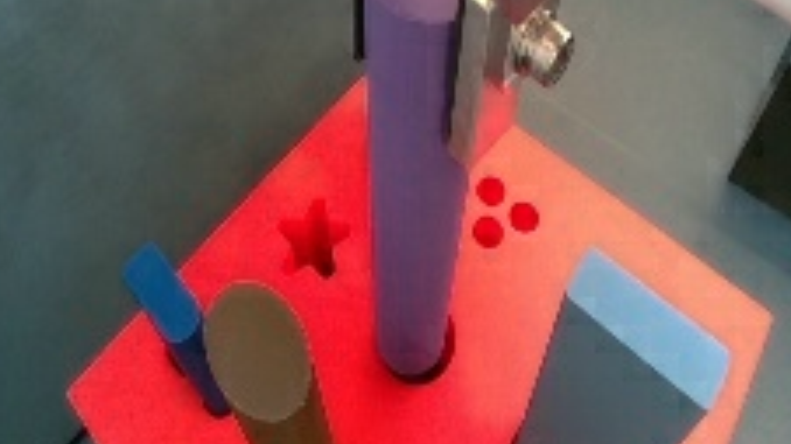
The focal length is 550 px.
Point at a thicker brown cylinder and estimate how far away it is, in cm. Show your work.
Pixel: (257, 347)
Edges: (246, 433), (319, 398)
Size in pixels = sqrt((319 - 246)^2 + (433 - 398)^2) = 81 px
Actual size: about 1.9 cm
Distance = focal length * actual size / size in pixels = 550 * 1.9 / 81 = 12.9 cm
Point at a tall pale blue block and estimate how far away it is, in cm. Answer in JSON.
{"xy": [624, 379], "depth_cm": 14.6}
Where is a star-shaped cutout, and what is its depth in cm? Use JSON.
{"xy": [313, 239], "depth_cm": 29.6}
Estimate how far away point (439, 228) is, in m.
0.167
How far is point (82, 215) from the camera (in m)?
0.282
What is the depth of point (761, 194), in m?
0.340
